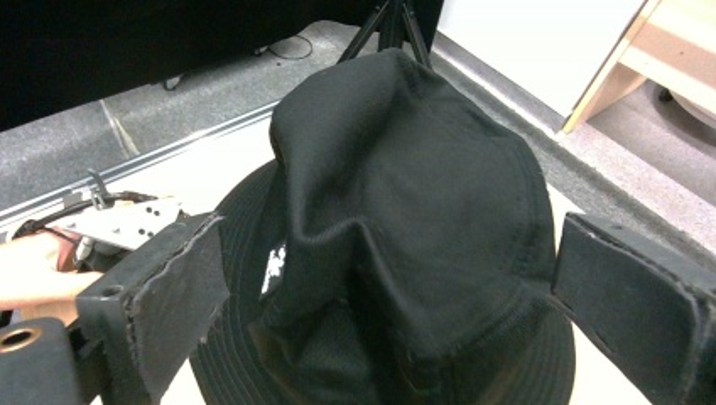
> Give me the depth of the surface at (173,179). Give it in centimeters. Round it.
The depth is 49 centimeters.
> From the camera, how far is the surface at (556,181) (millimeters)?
About 1329 millimeters from the camera.
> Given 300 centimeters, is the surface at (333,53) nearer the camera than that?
yep
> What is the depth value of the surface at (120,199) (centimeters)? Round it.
32 centimeters, roughly.
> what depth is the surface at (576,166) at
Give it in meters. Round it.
The camera is 1.38 meters from the surface at (576,166).
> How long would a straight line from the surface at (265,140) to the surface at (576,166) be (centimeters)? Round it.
They're about 127 centimeters apart.
